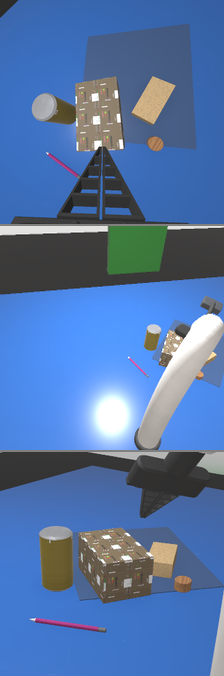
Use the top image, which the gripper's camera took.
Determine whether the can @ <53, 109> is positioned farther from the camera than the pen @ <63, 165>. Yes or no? No.
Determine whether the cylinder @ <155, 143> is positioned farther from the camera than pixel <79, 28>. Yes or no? No.
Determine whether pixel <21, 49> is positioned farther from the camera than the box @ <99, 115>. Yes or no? Yes.
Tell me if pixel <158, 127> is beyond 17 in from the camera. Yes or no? No.
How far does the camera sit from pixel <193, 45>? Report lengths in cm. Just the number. 35
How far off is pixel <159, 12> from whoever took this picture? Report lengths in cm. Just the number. 38
